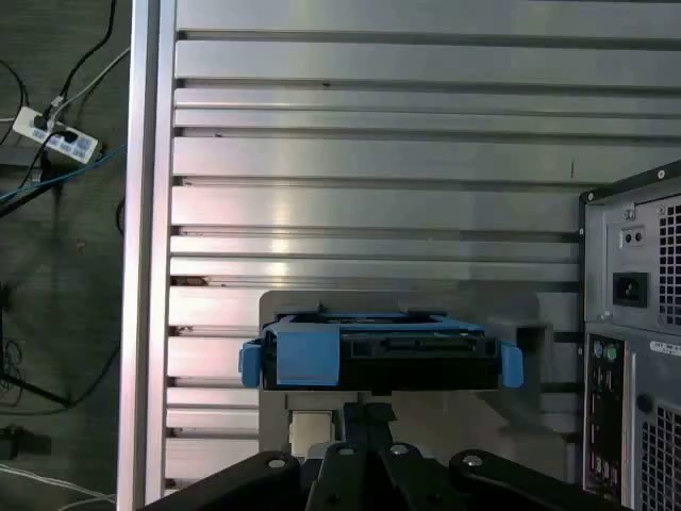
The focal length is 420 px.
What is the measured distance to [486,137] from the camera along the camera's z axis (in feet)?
1.117

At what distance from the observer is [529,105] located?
341 millimetres

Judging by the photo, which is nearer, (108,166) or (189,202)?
(189,202)

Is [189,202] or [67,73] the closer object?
[189,202]

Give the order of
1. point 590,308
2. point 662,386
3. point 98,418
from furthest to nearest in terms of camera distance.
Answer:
point 98,418 > point 590,308 > point 662,386

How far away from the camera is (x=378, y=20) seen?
34.3 cm

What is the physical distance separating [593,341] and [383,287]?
0.530 feet

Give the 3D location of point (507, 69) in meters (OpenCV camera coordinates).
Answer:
(0.138, -0.156, 0.342)

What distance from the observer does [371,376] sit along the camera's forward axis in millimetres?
179

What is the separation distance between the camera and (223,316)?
335 mm

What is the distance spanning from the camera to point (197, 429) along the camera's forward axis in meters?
0.334

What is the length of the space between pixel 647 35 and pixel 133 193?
439 millimetres

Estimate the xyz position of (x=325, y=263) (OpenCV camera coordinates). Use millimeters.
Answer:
(-10, 3, 337)

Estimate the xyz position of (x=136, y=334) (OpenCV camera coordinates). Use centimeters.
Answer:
(-16.0, 5.9, 33.3)

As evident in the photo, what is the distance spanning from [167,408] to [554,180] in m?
0.360

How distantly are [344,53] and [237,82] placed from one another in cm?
9.0

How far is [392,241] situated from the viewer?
1.108ft

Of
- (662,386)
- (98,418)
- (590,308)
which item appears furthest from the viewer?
(98,418)

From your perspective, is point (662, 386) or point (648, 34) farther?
point (648, 34)

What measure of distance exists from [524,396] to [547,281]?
0.303ft

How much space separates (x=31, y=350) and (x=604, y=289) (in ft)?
4.462

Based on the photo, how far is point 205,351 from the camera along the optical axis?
1.095ft

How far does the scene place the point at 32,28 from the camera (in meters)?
1.202
